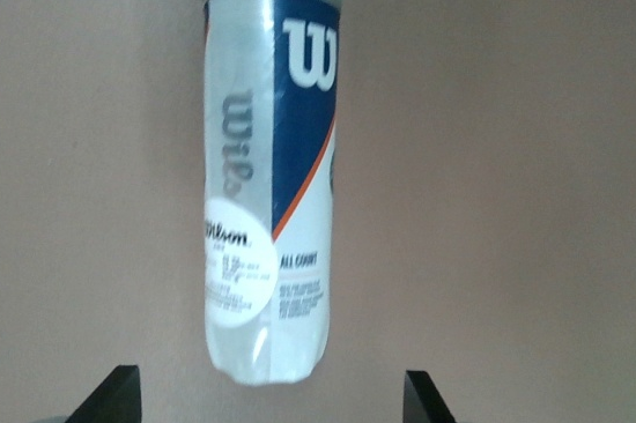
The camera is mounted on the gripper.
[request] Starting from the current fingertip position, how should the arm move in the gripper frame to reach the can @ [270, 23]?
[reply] left 0.2 in, up 6.1 in, forward 2.5 in
